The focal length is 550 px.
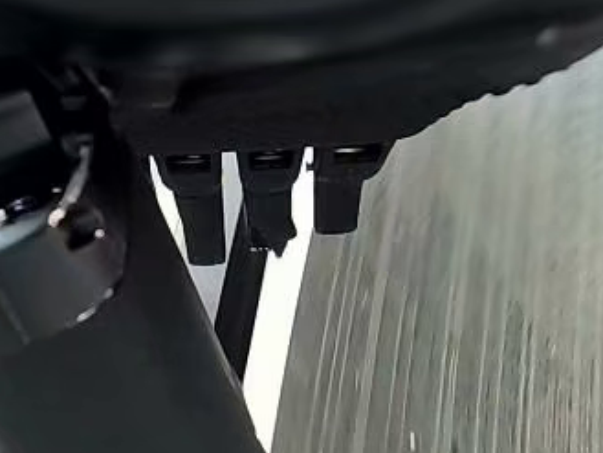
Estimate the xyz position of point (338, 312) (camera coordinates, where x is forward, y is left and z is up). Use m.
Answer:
(0.723, -0.045, -0.112)

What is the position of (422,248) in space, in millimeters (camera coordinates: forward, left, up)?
(721, -144, -30)

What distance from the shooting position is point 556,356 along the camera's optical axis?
606mm

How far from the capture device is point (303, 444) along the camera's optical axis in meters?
0.66

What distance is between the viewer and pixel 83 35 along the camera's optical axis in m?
0.05

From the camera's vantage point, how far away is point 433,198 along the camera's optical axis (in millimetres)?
747

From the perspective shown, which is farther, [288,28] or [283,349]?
[283,349]

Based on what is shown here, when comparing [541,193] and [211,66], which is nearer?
[211,66]

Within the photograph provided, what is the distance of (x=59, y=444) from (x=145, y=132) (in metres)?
0.04

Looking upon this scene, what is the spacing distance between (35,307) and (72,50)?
28 mm

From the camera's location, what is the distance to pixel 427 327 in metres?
0.67

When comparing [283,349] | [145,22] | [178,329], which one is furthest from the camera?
[283,349]

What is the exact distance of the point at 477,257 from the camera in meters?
0.69

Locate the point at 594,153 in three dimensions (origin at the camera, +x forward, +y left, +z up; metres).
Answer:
(0.694, -0.313, 0.075)

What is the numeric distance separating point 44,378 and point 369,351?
646 millimetres

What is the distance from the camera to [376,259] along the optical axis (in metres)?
0.74

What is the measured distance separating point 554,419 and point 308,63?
0.61m

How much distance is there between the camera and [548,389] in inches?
23.34

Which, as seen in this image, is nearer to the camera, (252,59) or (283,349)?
(252,59)

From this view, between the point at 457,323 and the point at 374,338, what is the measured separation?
9.3cm

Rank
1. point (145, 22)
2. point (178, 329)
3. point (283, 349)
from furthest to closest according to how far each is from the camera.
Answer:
1. point (283, 349)
2. point (178, 329)
3. point (145, 22)

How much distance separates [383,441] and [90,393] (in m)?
0.61

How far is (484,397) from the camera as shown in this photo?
2.000 ft
